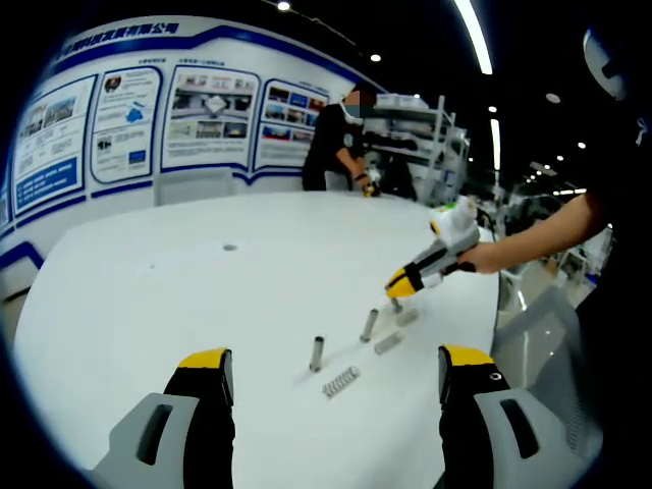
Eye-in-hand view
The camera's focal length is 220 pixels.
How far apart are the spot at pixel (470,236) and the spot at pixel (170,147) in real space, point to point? Roughly 2211 mm.
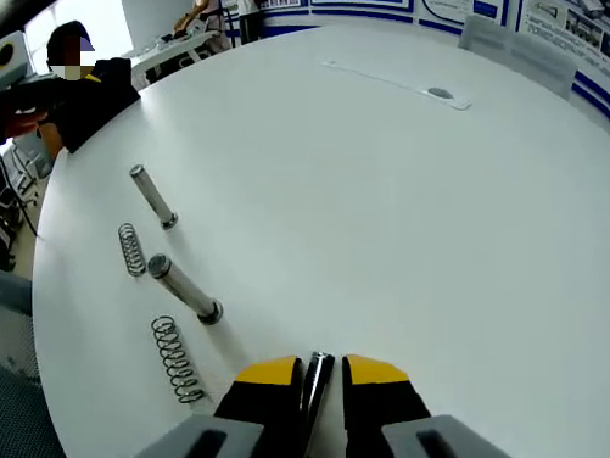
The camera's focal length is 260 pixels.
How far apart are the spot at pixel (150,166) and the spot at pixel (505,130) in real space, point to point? Roughly 447 mm.
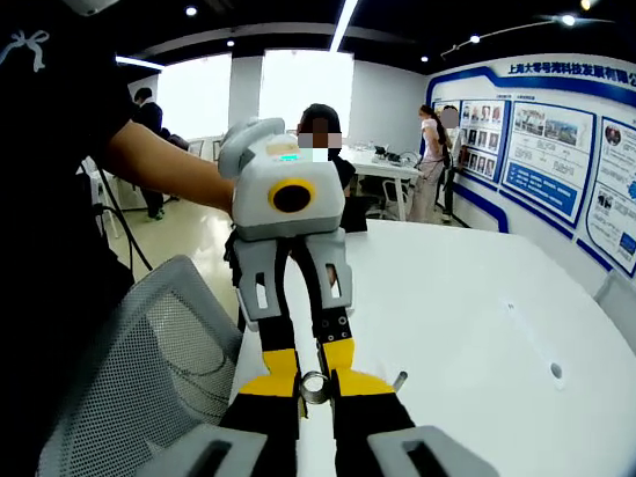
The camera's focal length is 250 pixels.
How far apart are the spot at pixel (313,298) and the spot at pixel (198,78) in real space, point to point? Roughly 5467 mm.
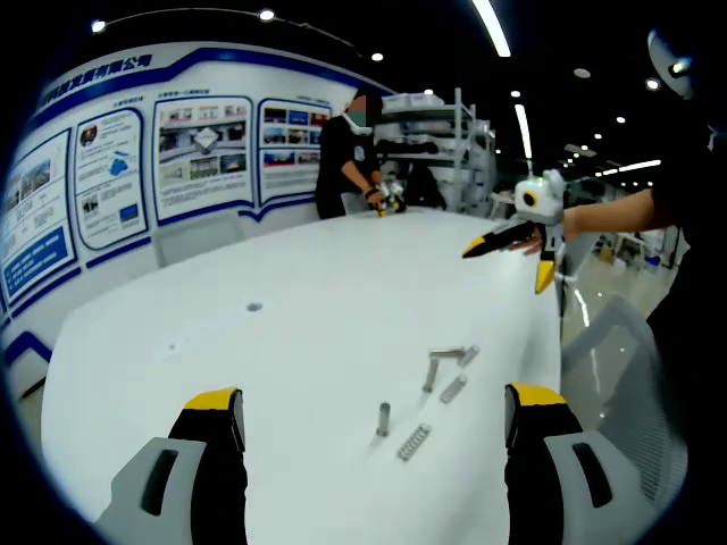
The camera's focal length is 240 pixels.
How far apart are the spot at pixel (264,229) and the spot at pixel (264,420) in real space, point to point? Roughly 2294 mm.
